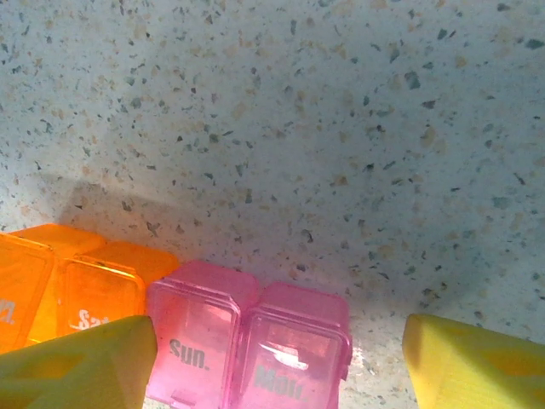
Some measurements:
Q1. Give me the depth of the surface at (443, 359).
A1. 7.3 centimetres.

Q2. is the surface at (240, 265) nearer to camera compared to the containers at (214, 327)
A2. No.

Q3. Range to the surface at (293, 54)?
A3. 9.3 centimetres.

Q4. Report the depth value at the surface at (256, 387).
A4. 8.9 centimetres.

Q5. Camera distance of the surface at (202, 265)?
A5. 10.8 centimetres.

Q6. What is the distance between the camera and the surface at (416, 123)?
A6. 8.9 centimetres.

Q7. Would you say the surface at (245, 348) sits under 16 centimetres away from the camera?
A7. Yes.

